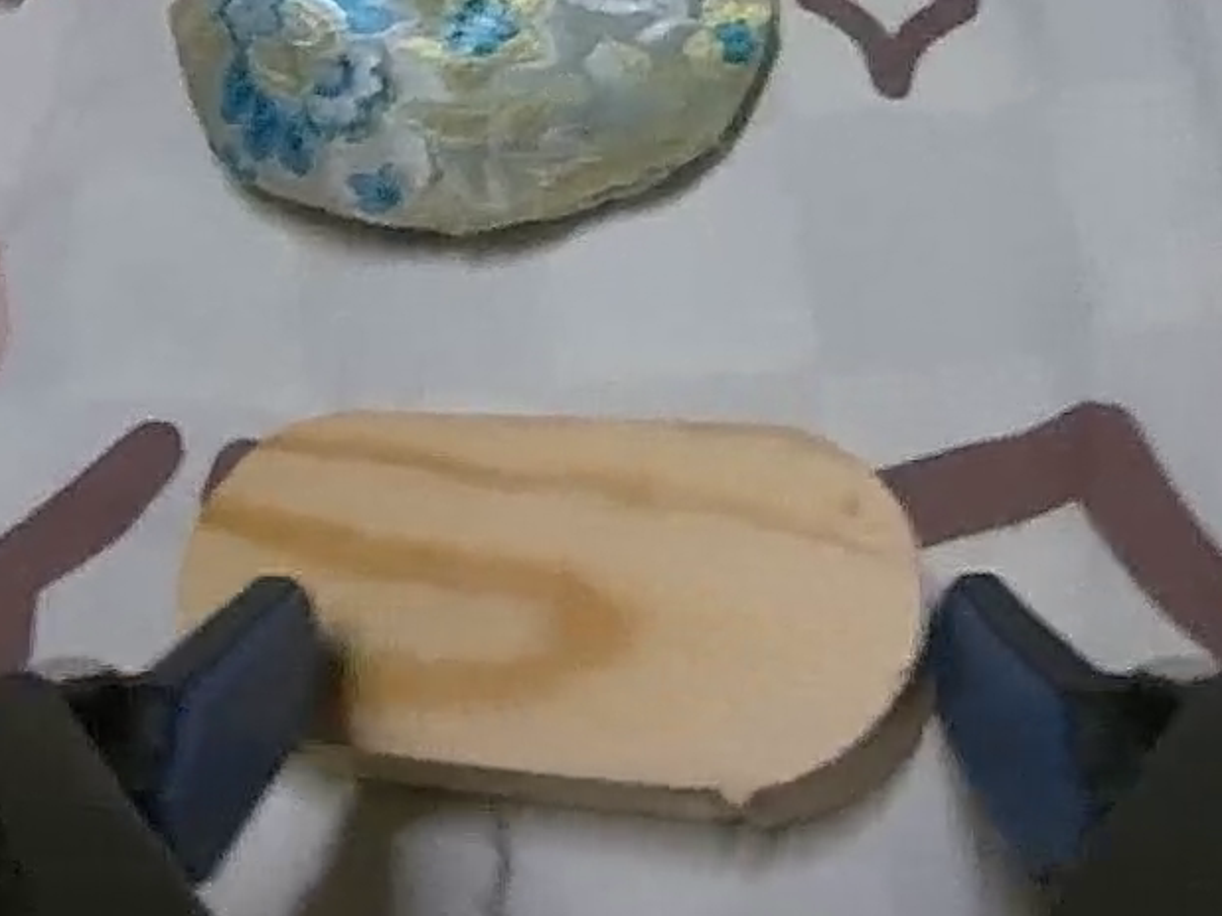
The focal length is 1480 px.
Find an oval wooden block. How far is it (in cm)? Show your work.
Location: (567, 612)
Endpoints: (534, 797), (566, 419)
Apparent span = √((566 - 534)² + (797 - 419)²) = 379 px
Physical span ≈ 4.1 cm
Depth = focal length · physical span / apparent span = 1480 · 4.1 / 379 = 16.0 cm
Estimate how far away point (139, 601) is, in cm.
18.9
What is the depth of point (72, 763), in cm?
8.0
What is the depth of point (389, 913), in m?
0.163
